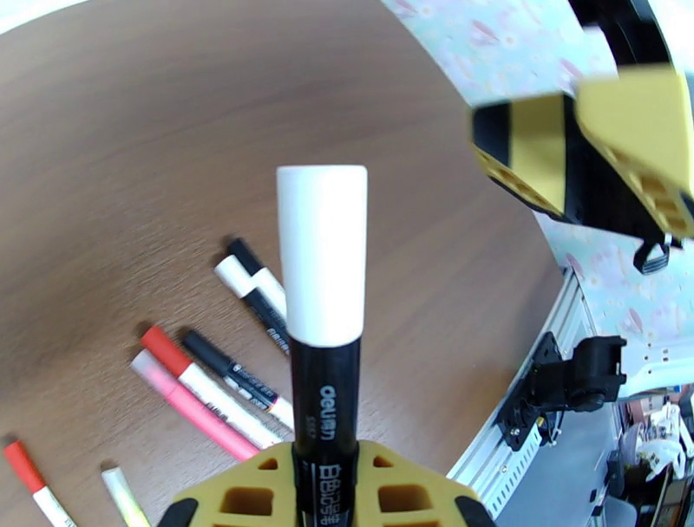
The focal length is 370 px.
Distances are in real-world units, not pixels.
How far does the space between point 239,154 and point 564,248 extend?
0.63 metres

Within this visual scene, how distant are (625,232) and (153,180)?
0.32 metres

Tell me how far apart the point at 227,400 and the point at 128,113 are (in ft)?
0.86

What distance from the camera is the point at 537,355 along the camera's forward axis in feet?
1.48

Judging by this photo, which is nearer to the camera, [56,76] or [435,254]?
[56,76]

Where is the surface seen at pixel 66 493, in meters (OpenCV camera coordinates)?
(-0.190, 0.157, 0.167)

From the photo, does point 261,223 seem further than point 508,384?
No

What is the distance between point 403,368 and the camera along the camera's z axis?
0.34 metres

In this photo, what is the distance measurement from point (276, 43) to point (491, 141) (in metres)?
0.38

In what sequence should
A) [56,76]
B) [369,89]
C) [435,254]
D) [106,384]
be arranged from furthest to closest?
[369,89]
[435,254]
[56,76]
[106,384]

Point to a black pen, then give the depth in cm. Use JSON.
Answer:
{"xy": [230, 374], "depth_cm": 24.7}

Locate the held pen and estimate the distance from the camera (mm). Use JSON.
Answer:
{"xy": [326, 416], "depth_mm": 69}

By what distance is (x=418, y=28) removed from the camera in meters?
0.61

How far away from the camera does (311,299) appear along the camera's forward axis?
63mm

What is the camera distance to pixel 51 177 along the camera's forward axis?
222 millimetres

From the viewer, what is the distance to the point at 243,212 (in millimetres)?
302

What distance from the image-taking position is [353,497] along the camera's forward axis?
0.236 feet

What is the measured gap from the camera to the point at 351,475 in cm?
7.6

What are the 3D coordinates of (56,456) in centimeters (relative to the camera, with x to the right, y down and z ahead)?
(-19.4, 12.9, 17.3)
